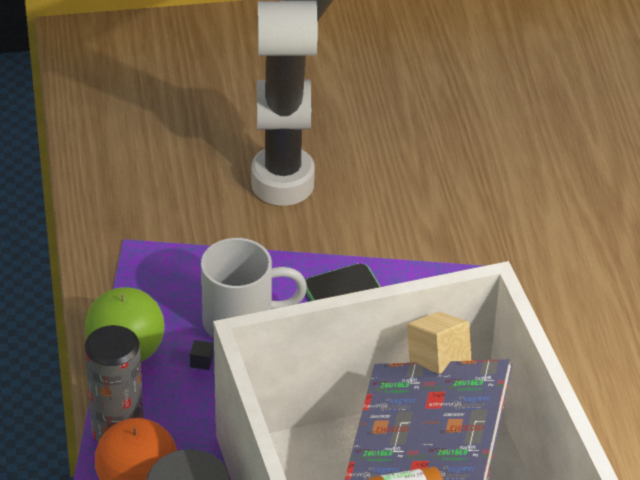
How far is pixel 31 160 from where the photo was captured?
3.81 metres

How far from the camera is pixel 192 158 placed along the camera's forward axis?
8.271ft

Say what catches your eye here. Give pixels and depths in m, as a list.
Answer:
- mug (241,281): 2.347 m
- can (113,377): 2.130 m

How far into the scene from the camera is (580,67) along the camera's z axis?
2.65m

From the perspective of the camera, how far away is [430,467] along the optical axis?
6.577 ft

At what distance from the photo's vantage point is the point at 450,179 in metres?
2.50

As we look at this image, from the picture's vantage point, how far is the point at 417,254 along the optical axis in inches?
95.22

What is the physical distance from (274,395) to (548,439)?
27.7 cm

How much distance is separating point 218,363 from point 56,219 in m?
0.40

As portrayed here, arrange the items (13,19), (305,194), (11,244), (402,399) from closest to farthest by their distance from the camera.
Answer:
(402,399) → (305,194) → (11,244) → (13,19)

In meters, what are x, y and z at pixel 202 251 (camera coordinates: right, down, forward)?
(-0.129, 0.013, 2.412)

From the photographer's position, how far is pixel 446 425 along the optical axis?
2.07 m

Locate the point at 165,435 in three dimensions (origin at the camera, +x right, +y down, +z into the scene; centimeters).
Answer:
(-15.0, 19.0, 214.2)

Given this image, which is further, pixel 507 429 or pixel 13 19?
pixel 13 19

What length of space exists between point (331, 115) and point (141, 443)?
1.965ft

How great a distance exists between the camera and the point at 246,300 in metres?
2.27

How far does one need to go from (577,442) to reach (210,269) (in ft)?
1.57
